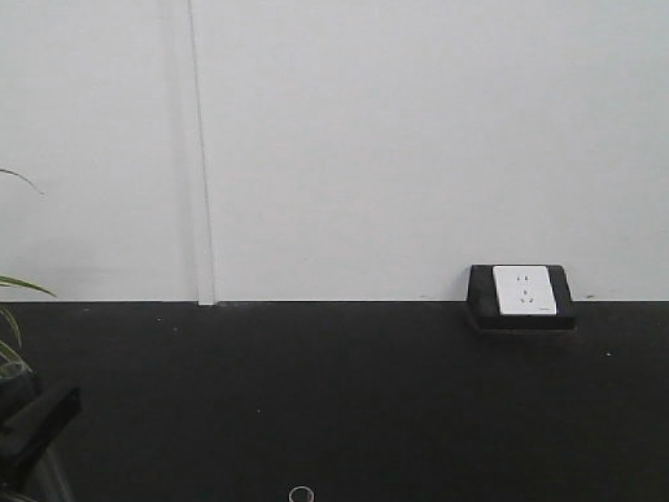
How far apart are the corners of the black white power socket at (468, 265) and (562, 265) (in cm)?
15.8
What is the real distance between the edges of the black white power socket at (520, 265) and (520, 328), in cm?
10.4
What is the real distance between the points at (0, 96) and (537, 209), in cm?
82.8
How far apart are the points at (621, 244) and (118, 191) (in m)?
0.806
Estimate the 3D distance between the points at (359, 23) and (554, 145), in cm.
34.7
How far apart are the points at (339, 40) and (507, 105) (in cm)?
26.6
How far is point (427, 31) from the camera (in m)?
0.893
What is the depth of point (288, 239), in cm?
102.8
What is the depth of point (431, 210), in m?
1.001
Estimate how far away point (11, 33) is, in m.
0.894
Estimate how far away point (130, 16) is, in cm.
88.8
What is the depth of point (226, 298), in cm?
106.9
